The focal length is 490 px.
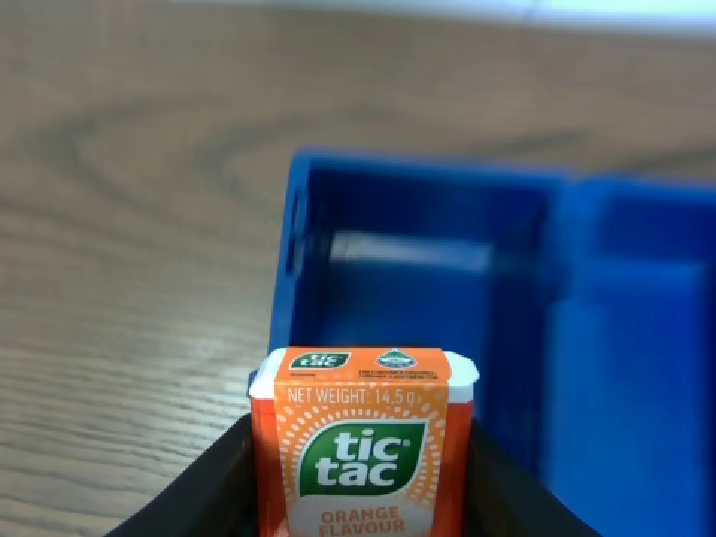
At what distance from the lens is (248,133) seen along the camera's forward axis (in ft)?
0.916

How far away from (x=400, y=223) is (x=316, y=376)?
14.5cm

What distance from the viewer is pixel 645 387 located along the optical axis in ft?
0.739

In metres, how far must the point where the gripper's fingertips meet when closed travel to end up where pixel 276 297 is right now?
0.074

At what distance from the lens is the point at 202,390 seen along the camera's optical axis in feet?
0.814

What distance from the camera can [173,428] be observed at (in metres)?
0.244

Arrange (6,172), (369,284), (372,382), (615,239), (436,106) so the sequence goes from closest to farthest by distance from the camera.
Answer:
1. (372,382)
2. (615,239)
3. (369,284)
4. (436,106)
5. (6,172)

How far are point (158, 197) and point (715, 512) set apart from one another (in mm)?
313

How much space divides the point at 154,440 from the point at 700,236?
0.265 metres

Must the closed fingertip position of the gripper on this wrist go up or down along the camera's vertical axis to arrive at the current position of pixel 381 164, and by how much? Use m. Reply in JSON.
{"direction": "up", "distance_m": 0.071}

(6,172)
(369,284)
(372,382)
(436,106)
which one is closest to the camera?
(372,382)

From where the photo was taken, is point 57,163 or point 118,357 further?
point 57,163

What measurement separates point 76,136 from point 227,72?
97 mm

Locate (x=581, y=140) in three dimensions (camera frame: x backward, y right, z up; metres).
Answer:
(-0.251, 0.115, 0.066)

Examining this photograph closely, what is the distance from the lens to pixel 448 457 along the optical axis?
2.99 inches

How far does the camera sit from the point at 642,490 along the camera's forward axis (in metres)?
0.217

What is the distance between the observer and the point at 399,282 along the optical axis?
0.773ft

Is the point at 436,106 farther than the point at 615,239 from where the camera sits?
Yes

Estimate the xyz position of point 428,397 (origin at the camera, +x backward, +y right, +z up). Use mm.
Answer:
(-75, 11, -20)

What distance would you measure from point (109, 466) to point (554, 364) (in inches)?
8.64

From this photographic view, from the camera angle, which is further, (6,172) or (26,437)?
(6,172)

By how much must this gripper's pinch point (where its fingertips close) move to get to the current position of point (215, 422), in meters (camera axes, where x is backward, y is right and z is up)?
(-0.147, -0.071, -0.042)

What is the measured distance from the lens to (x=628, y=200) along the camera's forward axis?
0.167m

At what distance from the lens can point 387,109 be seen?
0.258 meters

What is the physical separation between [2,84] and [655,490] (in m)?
0.417

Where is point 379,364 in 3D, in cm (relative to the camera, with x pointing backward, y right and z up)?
(-8.1, 0.4, -1.6)

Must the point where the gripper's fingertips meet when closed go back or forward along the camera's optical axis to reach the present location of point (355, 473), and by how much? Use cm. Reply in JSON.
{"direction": "back", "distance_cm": 1.7}
